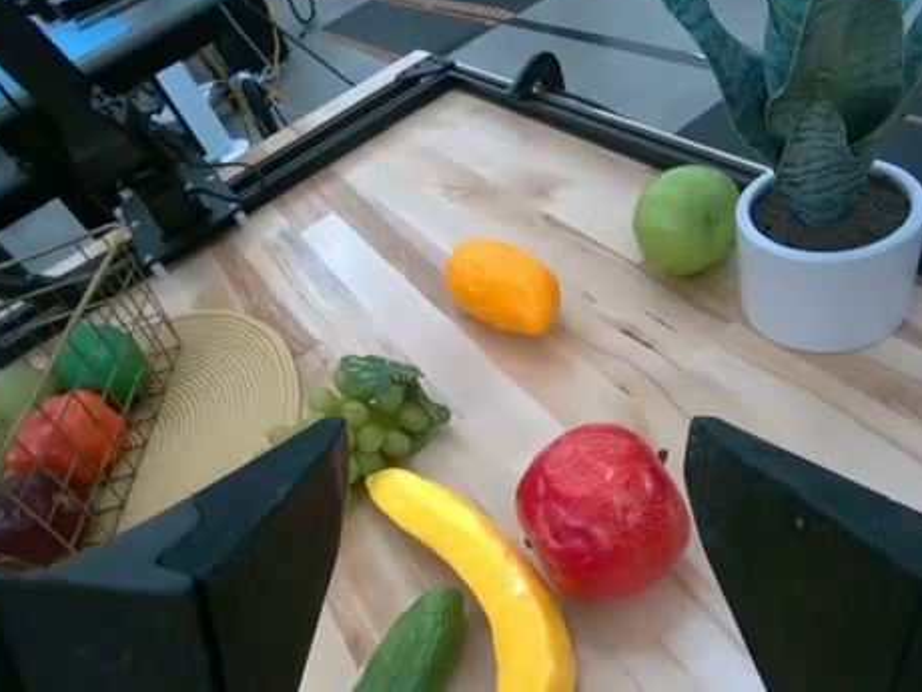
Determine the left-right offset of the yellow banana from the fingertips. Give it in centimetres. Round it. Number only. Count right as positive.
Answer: -3
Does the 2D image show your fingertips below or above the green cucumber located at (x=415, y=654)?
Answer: above
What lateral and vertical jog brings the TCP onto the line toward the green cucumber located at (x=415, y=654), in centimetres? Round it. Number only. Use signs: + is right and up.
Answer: [-3, -19]
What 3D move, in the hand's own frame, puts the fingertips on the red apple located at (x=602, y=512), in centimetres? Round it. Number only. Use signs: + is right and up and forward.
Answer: [5, -11, 14]
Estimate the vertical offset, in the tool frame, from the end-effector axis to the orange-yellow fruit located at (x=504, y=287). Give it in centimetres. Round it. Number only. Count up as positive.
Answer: -7
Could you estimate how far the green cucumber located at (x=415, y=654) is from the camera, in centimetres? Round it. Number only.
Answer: 31
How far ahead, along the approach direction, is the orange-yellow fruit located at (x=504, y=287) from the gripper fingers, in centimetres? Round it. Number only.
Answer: 33
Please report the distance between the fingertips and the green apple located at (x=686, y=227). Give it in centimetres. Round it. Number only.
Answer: 35
